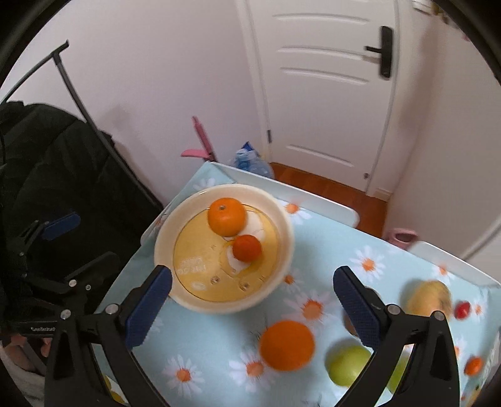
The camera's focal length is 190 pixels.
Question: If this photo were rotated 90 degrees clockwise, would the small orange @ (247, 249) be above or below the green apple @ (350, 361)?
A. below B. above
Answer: B

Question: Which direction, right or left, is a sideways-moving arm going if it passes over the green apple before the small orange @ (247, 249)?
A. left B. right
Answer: A

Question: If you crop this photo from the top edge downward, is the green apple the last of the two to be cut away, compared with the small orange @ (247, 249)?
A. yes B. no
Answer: A

